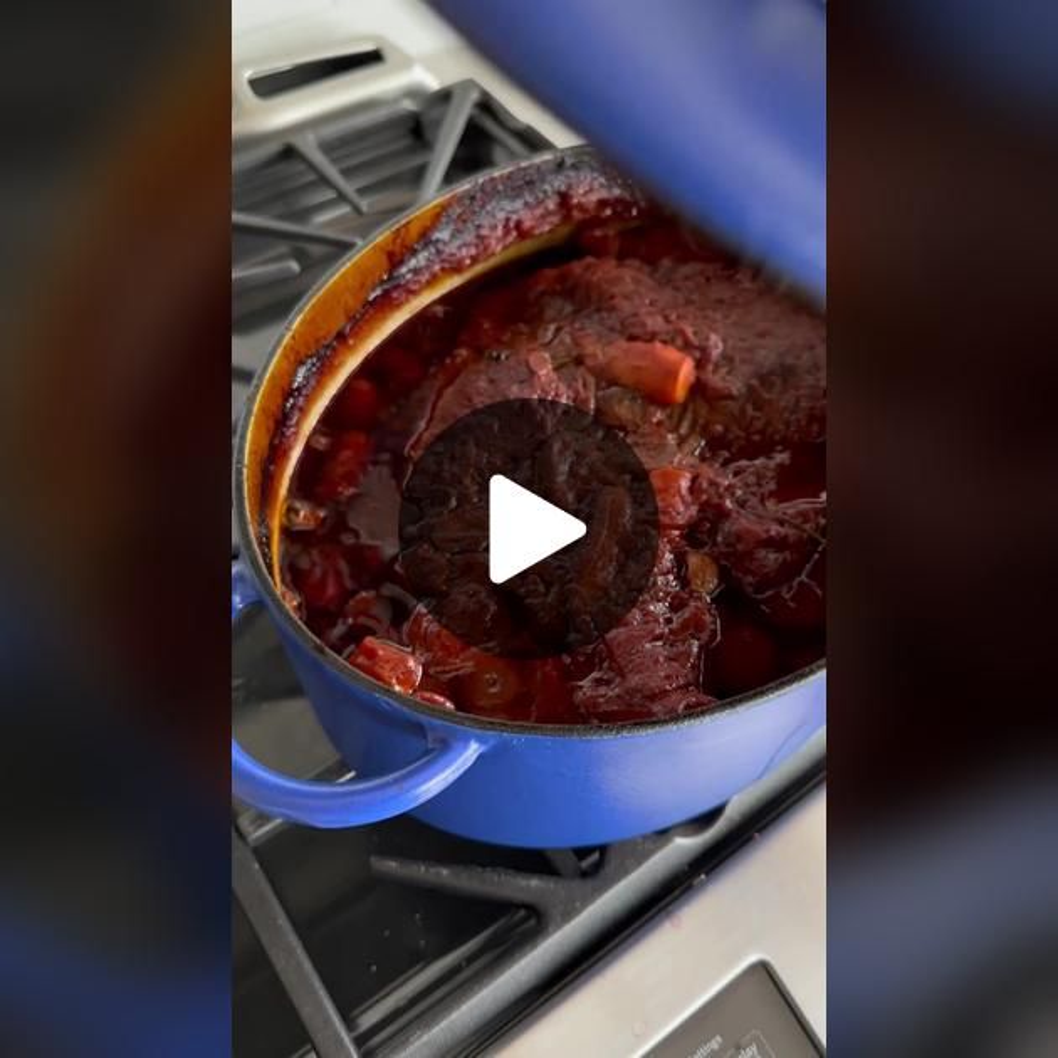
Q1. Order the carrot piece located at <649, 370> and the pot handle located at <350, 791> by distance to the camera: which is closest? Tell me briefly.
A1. Should be the pot handle.

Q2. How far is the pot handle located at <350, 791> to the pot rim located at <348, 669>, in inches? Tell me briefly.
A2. About 1.8 inches.

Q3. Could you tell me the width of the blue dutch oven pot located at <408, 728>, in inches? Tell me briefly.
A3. Around 10.3 inches, I'd say.

